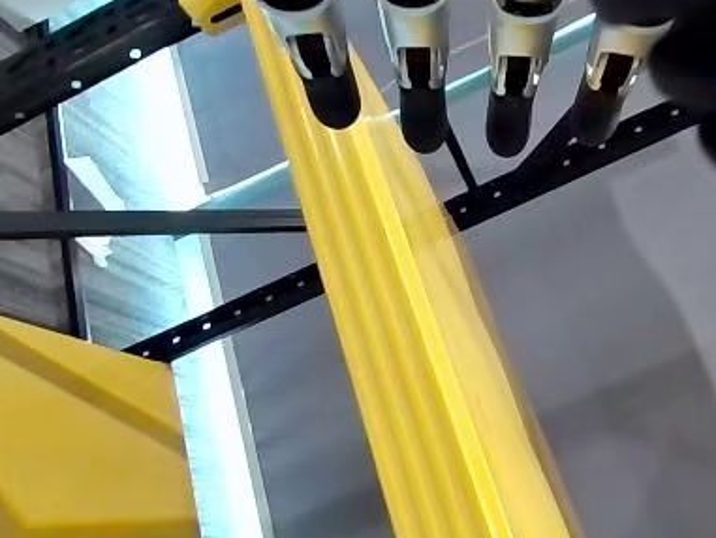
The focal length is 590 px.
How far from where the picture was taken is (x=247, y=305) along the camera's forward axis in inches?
37.09

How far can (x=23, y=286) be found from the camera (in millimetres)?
1125

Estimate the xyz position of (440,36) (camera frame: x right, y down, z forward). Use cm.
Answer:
(2.2, -5.9, 15.5)

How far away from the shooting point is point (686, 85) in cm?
6.4

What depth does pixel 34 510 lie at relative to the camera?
0.603 meters

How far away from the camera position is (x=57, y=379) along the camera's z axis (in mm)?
722

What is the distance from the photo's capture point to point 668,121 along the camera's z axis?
687mm

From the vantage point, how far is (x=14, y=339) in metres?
0.702

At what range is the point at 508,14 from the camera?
14.1 centimetres

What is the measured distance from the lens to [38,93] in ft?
1.909
